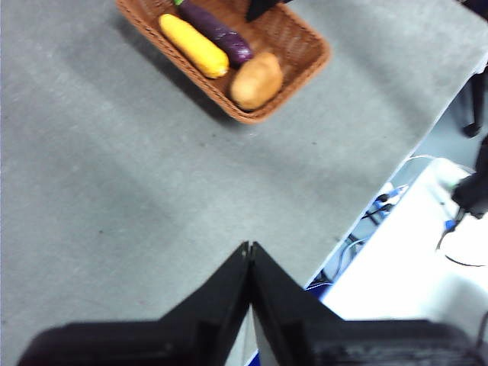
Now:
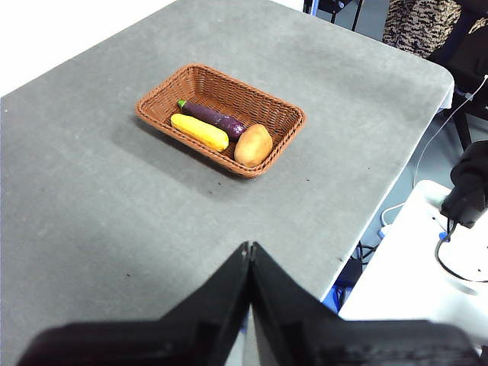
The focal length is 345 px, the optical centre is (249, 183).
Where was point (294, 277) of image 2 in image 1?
[285, 254]
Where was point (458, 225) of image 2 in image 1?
[468, 214]
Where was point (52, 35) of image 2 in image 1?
out of view
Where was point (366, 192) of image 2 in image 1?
[376, 165]
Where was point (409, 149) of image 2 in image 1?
[432, 119]
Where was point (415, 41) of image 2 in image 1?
out of view
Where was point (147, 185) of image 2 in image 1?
[129, 127]
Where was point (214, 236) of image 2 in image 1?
[202, 198]
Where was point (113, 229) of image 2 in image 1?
[87, 176]
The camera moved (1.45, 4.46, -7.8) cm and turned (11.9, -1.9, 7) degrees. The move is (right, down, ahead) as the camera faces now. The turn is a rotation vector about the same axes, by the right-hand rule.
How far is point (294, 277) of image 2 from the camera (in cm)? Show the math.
Match in image 1: (285, 254)
Lens distortion: small
Without the rotation = (285, 254) rotated by (-11.9, 1.9, -7) degrees = (313, 327)
Parallax in y = 327 - 277 = 50 px
Pixels from centre = 327 - 183 = 144 px
Depth = (focal length * move down - pixels from centre * move ahead) / parallax = (345 * 4.46 - 144 * (-7.8)) / 50 = (1538.7 - (-1123.2)) / 50 = 2661.9 / 50 = 53.2 cm
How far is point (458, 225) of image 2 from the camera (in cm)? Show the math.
Match in image 1: (468, 214)
Lens distortion: small
Without the rotation = (468, 214) rotated by (-11.9, 1.9, -7) degrees = (499, 260)
Parallax in x = 499 - 458 = 41 px
Pixels from centre = 499 - 249 = 250 px
Depth = (focal length * move right - pixels from centre * move ahead) / parallax = (345 * 1.45 - 250 * (-7.8)) / 41 = (500.25 - (-1950)) / 41 = 2450.25 / 41 = 59.8 cm
